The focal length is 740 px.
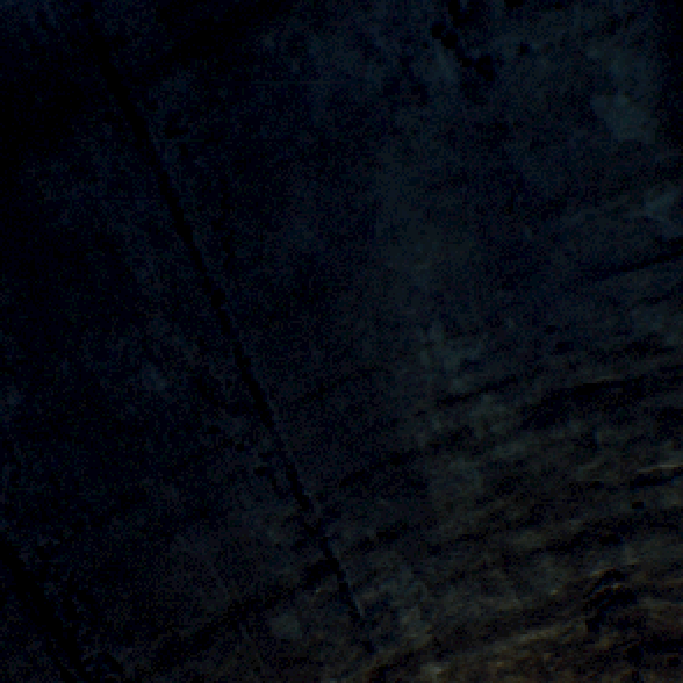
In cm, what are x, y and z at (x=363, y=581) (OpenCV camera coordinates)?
(2, 31, 93)

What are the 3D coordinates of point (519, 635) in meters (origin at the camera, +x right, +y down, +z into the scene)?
(0.23, 0.39, 1.01)

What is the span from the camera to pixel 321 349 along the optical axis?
85 centimetres

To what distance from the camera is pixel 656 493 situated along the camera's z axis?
3.11 ft

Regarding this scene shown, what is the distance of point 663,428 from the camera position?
3.00 ft

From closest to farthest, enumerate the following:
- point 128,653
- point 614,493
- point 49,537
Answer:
point 49,537
point 128,653
point 614,493

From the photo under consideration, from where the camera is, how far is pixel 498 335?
875 millimetres

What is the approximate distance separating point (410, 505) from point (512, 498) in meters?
0.12

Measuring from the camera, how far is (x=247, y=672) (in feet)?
2.91

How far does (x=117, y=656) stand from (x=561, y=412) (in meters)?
0.58

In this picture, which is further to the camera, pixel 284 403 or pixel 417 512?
pixel 417 512

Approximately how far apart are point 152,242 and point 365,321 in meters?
0.25

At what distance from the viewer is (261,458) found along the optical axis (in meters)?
0.84

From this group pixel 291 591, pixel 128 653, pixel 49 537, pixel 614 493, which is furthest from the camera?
pixel 614 493

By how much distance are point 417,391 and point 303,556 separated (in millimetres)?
240

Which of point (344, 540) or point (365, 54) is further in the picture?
point (344, 540)

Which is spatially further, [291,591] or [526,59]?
[291,591]

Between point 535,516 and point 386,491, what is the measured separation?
0.19m

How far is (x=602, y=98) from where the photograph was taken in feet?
2.58

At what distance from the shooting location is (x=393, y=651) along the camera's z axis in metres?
0.97

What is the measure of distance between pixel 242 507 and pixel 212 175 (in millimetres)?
371

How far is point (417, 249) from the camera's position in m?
0.83

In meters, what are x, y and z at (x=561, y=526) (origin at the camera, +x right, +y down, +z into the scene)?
(0.26, 0.23, 0.97)
